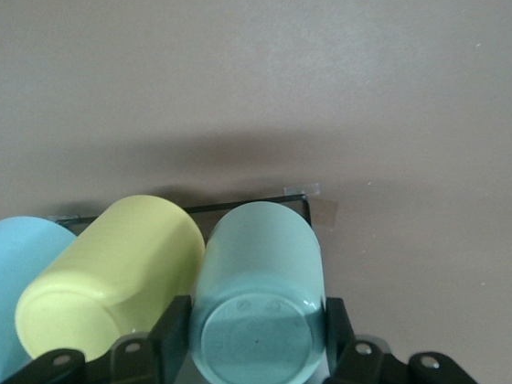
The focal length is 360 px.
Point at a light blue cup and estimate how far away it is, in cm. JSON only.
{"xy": [258, 308], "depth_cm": 13.6}
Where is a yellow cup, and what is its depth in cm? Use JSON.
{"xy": [112, 284], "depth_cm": 15.1}
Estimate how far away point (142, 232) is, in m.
0.183
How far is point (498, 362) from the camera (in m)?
0.354
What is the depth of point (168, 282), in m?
0.180
